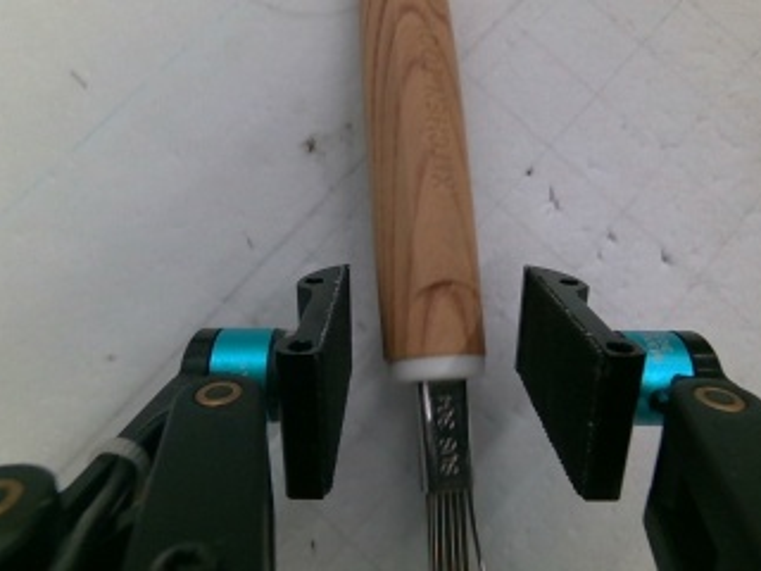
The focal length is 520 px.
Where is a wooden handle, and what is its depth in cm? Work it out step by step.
Pixel: (424, 179)
Edges: (372, 191), (470, 184)
Apparent size = sqrt((470 - 372)^2 + (191 - 184)^2) = 98 px
Actual size: about 2.2 cm
Distance from the camera = focal length * actual size / apparent size = 520 * 2.2 / 98 = 11.7 cm
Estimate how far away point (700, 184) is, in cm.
12.9
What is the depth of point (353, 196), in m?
0.12
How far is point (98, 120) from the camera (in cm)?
12.0
